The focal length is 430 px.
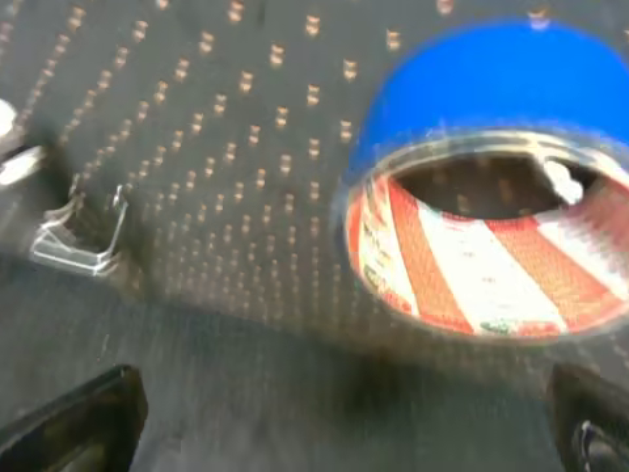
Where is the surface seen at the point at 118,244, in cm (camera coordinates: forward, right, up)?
(29.1, -12.8, -0.6)

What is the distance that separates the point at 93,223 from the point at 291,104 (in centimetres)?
17.2

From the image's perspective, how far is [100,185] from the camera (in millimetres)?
241

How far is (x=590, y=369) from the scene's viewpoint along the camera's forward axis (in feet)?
0.769

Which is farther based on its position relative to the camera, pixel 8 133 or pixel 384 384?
pixel 384 384

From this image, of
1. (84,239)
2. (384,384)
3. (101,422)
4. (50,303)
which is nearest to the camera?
(101,422)

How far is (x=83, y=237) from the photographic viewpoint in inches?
10.28

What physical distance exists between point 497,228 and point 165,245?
198mm

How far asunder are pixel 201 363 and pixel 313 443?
99mm

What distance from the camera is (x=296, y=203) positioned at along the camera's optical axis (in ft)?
0.663

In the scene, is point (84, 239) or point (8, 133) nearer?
point (8, 133)

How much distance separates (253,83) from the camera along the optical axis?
0.156m

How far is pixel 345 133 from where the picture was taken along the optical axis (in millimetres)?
160

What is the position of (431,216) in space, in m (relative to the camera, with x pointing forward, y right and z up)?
(0.166, 0.046, 0.007)

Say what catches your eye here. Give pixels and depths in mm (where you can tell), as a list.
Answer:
- blue tape roll (514, 97)
- pegboard (191, 79): 164 mm

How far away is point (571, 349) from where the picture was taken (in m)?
0.225

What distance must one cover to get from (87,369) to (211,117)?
0.237 metres

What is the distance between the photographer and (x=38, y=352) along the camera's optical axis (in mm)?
328
